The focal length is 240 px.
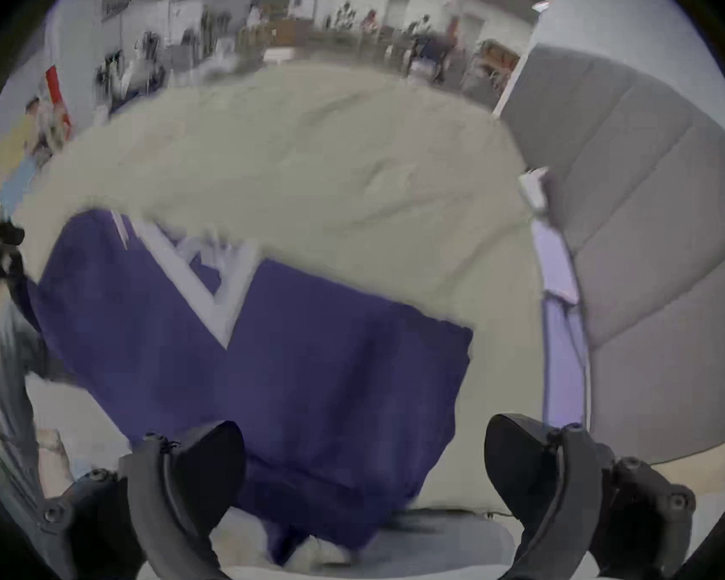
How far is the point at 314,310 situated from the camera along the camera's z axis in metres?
0.20

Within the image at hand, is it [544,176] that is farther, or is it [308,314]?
[544,176]

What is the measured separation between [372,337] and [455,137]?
1.566 ft

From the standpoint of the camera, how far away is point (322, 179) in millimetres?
280

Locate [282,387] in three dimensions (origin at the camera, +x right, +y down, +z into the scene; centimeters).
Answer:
(-6.0, 7.2, 16.5)

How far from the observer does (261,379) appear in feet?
0.54

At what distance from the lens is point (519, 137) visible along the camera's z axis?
0.53 metres

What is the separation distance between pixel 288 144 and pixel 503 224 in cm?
33.6

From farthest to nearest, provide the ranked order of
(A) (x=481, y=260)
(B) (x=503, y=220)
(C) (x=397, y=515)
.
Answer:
(B) (x=503, y=220)
(A) (x=481, y=260)
(C) (x=397, y=515)

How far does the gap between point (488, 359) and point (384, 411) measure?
4.47 inches

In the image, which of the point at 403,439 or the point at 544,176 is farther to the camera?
the point at 544,176

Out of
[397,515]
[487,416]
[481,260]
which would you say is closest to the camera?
[397,515]

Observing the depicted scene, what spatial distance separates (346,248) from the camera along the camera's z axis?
9.26 inches

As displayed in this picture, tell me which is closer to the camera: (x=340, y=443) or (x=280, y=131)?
(x=340, y=443)

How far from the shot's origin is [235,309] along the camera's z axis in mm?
186

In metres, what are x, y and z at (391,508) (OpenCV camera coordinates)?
(0.022, 0.164, 0.132)

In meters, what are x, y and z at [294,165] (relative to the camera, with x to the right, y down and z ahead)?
(-0.088, -0.164, 0.285)

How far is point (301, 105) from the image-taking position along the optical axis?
38.5cm

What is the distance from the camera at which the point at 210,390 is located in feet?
0.49

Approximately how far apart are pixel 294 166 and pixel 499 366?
0.33 meters

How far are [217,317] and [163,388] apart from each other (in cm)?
7.7

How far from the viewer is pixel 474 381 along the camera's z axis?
0.19 metres

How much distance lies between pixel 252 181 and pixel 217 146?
0.13 metres
